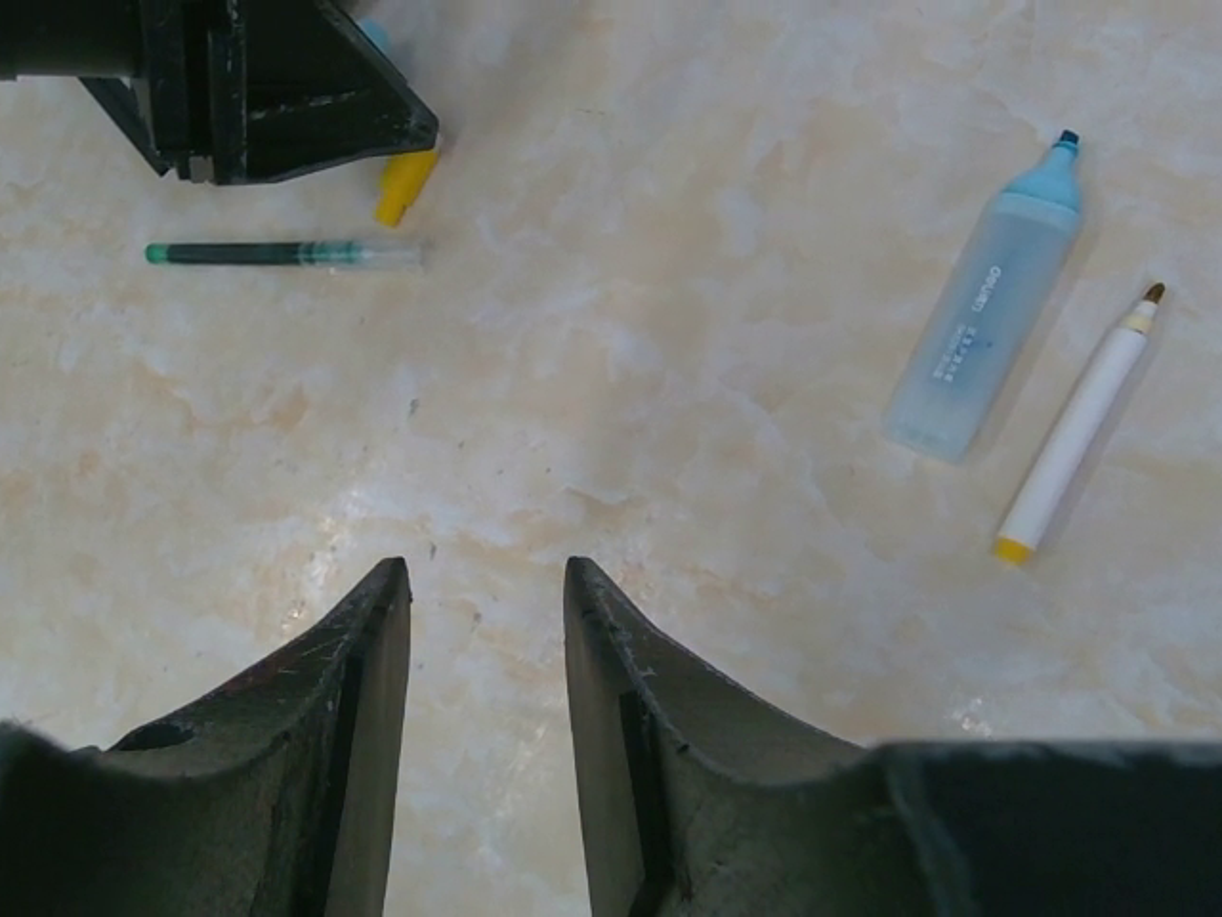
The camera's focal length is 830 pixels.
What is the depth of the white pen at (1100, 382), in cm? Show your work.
Actual span: about 8.8 cm
Edges: (1006, 558), (1154, 284)
Span in pixels = sqrt((1154 - 1006)^2 + (558 - 284)^2) = 311 px
Distance from the camera = focal length * actual span / span in pixels = 830 * 8.8 / 311 = 23.5 cm
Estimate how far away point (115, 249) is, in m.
0.391
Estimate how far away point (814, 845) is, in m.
0.042
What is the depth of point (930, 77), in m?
0.265
